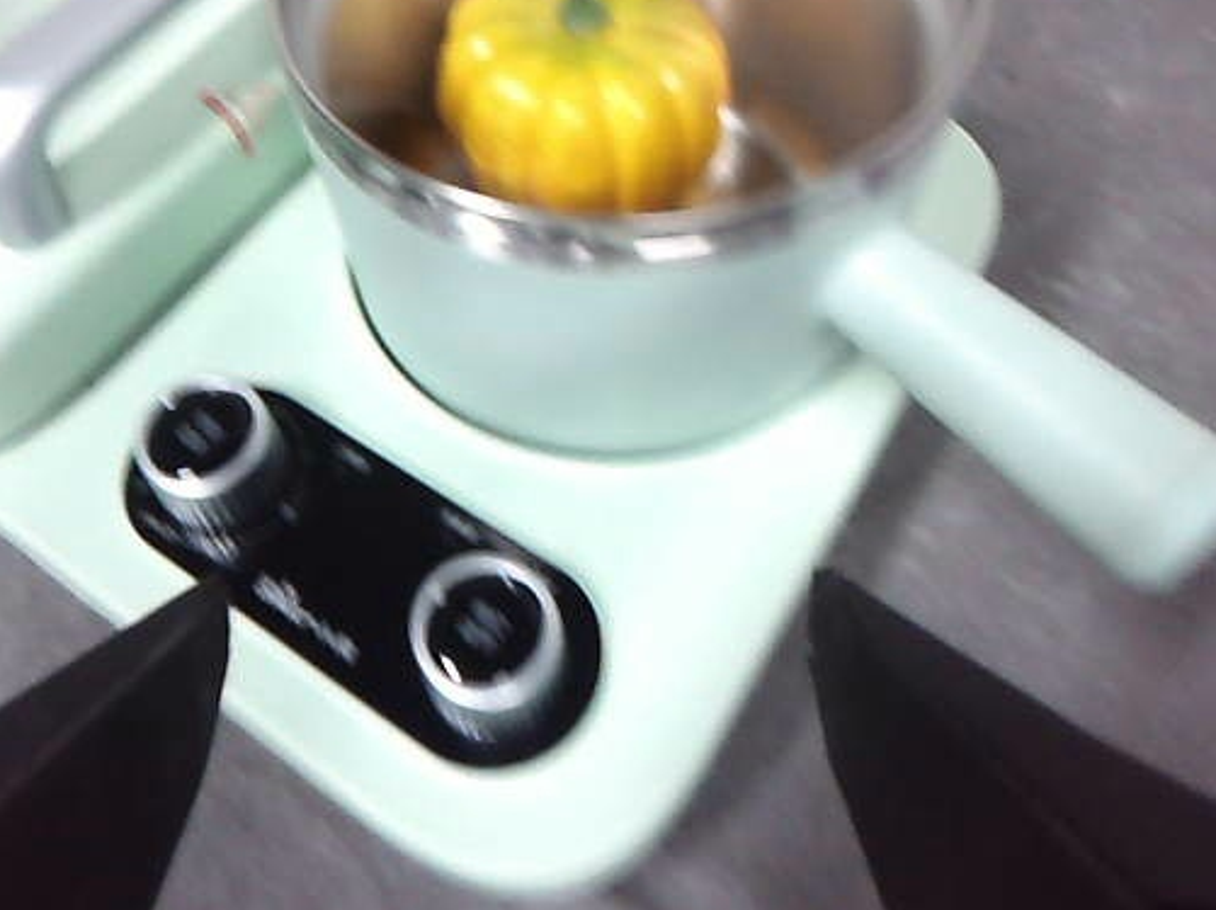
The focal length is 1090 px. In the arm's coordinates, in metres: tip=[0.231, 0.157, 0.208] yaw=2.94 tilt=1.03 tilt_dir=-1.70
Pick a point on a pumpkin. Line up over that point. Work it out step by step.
Pumpkin: at (583, 81)
Where the gripper would land: (585, 881)
Offset right in the picture: about 0.008 m
Offset up in the picture: about 0.177 m
Picture right, in the arm's axes = (cos(yaw), sin(yaw)) = (cos(2.94), sin(2.94)) = (-0.980, 0.200)
Picture up, in the arm's axes = (-sin(yaw), cos(yaw)) = (-0.200, -0.980)
Move = offset right * picture right + offset up * picture up = 0.008 * (-0.980, 0.200) + 0.177 * (-0.200, -0.980) = (-0.043, -0.172) m
Target = tip + move = (0.231, 0.157) + (-0.043, -0.172) = (0.188, -0.015) m
Length of the move = sqrt((-0.043)^2 + (-0.172)^2) = 0.177 m
Already lined up (within 0.02 m)? 0.177 >= 0.02, so no
